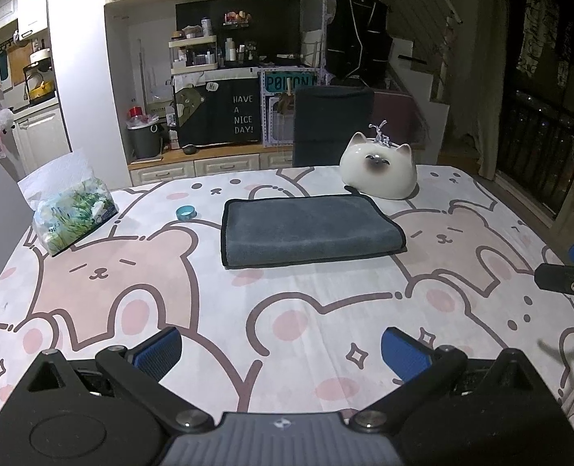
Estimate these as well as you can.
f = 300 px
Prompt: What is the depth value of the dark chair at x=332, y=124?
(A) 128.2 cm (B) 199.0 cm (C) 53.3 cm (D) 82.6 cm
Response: (A) 128.2 cm

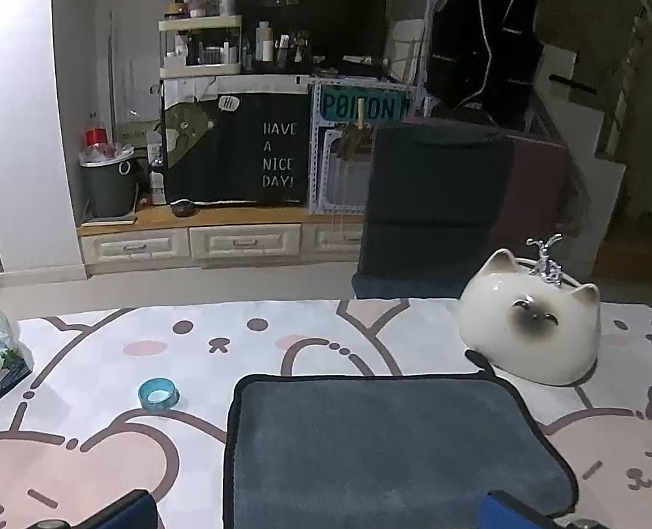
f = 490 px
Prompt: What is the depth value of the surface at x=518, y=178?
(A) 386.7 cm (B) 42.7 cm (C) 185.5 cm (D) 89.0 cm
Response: (C) 185.5 cm

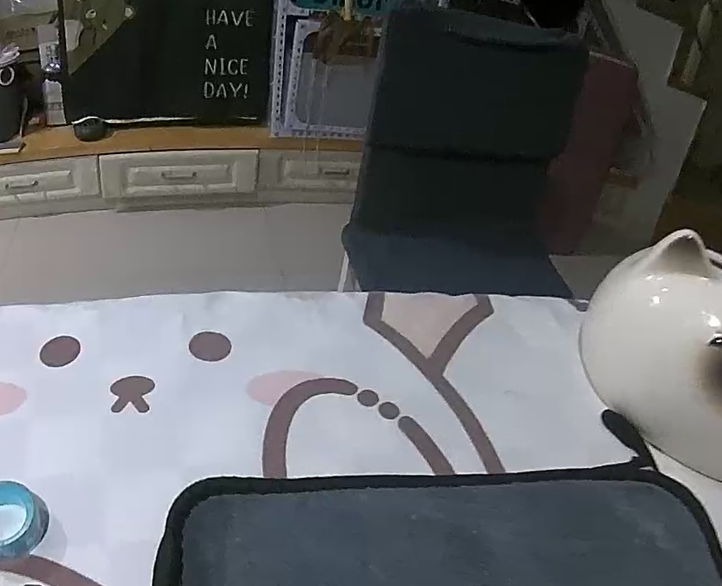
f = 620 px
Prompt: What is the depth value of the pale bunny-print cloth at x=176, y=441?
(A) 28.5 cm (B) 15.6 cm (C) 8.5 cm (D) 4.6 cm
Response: (A) 28.5 cm

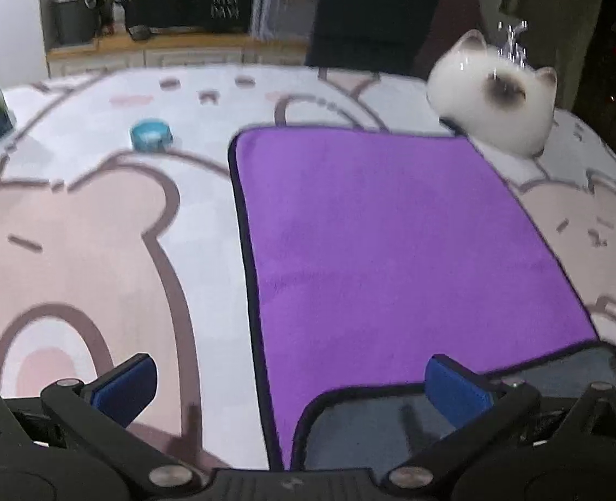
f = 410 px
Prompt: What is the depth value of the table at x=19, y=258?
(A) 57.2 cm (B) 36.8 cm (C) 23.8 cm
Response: (C) 23.8 cm

